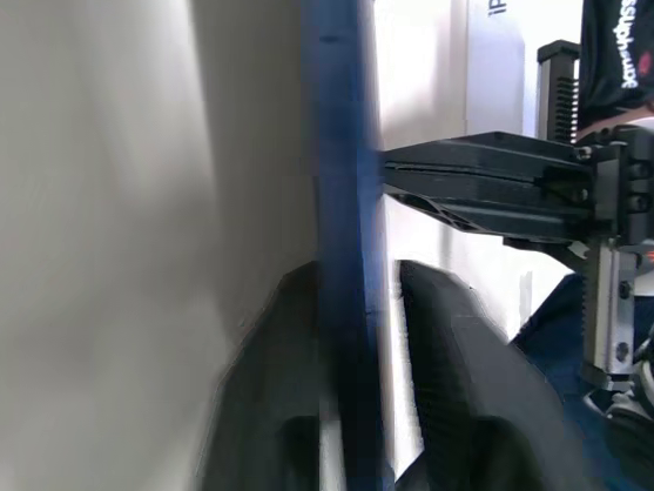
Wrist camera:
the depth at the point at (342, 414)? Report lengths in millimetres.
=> 81
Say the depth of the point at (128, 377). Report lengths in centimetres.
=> 8.0
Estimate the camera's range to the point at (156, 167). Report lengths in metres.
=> 0.080
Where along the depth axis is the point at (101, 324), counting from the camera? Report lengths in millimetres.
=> 75
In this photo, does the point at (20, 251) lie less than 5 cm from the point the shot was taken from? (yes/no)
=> no
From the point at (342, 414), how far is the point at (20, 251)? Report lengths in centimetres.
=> 5.7
